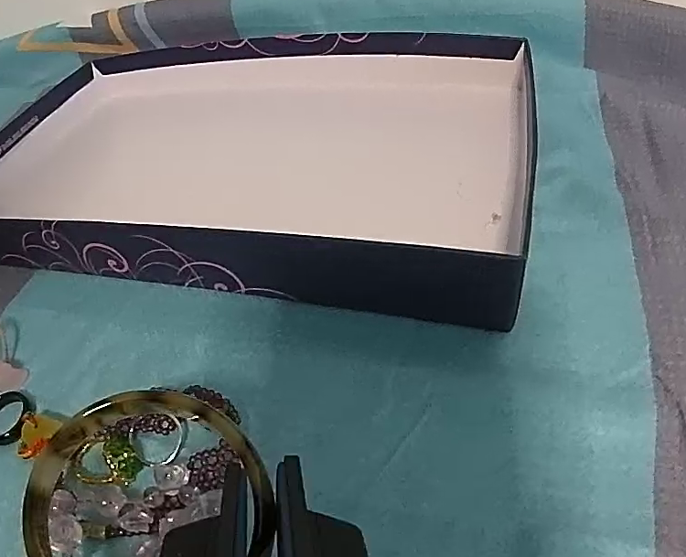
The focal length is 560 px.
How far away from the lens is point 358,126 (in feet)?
0.926

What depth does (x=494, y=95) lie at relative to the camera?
0.296 metres

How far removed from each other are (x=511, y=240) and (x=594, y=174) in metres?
0.072

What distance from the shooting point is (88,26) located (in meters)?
0.430

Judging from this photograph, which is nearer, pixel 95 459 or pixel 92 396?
pixel 95 459

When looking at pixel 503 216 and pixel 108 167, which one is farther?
pixel 108 167

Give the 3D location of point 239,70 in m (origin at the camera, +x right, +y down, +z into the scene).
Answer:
(-0.062, -0.134, 0.337)

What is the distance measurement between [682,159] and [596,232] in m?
0.085

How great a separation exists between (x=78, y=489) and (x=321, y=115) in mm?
229

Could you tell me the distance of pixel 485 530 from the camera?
0.425 feet

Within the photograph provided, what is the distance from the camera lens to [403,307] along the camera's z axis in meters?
0.181

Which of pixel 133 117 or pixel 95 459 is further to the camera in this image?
pixel 133 117

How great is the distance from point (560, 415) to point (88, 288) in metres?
0.187

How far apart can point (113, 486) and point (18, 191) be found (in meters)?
0.236

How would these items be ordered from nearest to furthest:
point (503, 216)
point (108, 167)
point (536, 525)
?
1. point (536, 525)
2. point (503, 216)
3. point (108, 167)

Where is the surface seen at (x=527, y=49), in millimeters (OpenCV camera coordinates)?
(101, -122, 272)

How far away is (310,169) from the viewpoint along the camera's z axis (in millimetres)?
258

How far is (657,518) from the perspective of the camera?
124 mm

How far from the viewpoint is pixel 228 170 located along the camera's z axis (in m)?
0.267

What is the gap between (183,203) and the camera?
251mm

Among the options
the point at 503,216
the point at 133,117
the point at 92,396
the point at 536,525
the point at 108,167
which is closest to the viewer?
the point at 536,525

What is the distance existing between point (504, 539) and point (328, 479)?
0.051 metres

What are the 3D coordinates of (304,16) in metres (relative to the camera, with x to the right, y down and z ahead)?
(-0.023, -0.194, 0.381)
